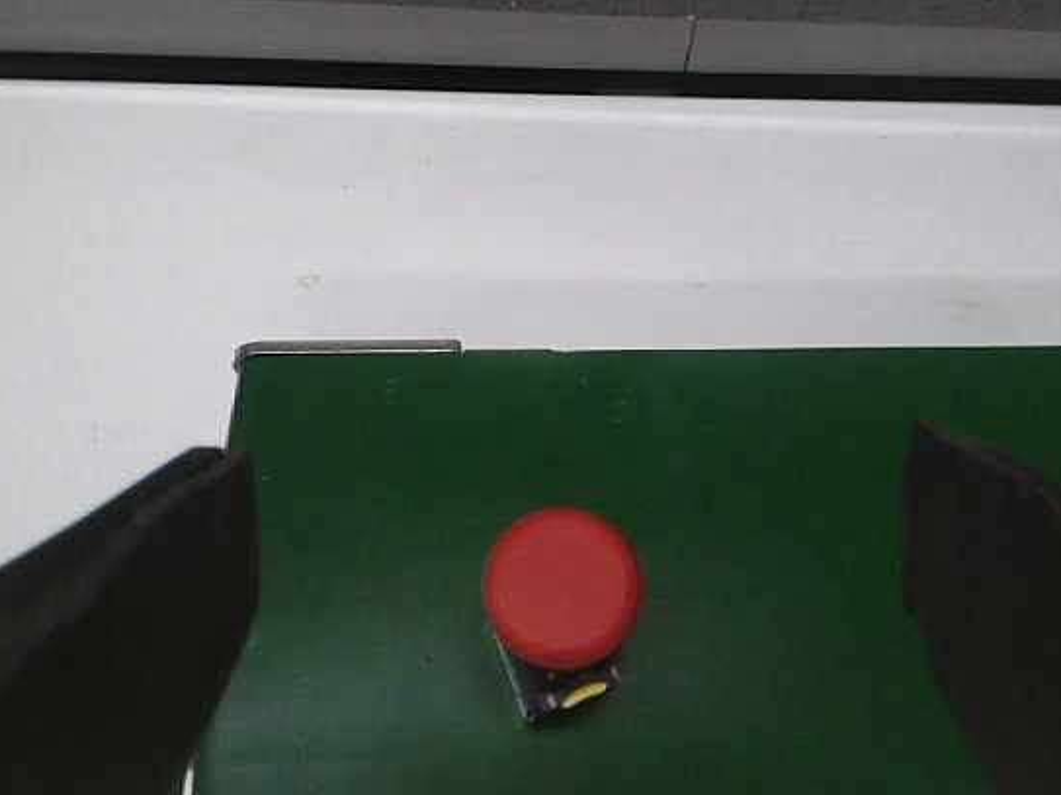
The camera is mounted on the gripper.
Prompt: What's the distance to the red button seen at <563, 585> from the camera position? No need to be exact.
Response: In this image, the depth of the red button seen at <563, 585> is roughly 24 centimeters.

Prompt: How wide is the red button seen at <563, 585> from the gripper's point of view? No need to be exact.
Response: The estimated width of the red button seen at <563, 585> is 4 centimeters.

